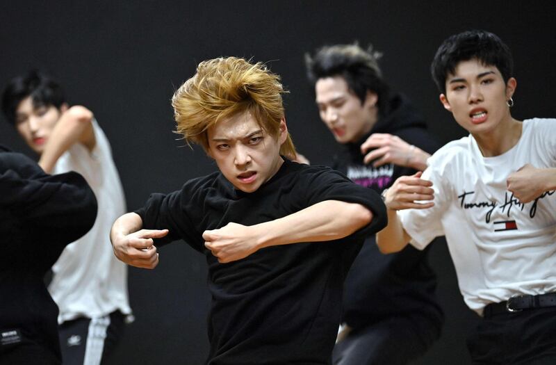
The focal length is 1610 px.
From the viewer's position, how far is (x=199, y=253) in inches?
334

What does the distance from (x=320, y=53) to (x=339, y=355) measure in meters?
1.70

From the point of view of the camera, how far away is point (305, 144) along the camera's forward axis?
8.40 m

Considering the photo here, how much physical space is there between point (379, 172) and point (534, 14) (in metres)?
1.64

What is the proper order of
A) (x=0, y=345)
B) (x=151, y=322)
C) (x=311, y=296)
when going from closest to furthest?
(x=311, y=296)
(x=0, y=345)
(x=151, y=322)

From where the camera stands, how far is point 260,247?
11.8 ft

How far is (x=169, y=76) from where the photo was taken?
28.2ft

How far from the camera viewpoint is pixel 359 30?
27.0 ft

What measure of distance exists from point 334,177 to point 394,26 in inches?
171

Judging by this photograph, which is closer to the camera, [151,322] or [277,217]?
[277,217]

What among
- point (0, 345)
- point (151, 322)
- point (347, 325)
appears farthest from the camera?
point (151, 322)

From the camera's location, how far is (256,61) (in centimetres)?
825

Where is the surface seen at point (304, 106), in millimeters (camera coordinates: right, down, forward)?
(140, -398, 8469)

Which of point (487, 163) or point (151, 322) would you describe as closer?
point (487, 163)

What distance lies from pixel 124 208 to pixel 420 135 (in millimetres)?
1527

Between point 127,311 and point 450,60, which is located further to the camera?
point 127,311

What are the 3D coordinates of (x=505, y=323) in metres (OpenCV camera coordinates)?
(0.64, 0.40, 4.55)

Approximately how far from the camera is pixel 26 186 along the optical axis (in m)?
4.70

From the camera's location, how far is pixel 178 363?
327 inches

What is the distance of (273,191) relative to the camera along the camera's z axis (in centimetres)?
402

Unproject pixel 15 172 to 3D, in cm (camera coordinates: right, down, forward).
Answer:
(-78, -3, 480)

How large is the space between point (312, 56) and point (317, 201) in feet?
15.3

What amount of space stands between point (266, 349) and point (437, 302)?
2553 millimetres
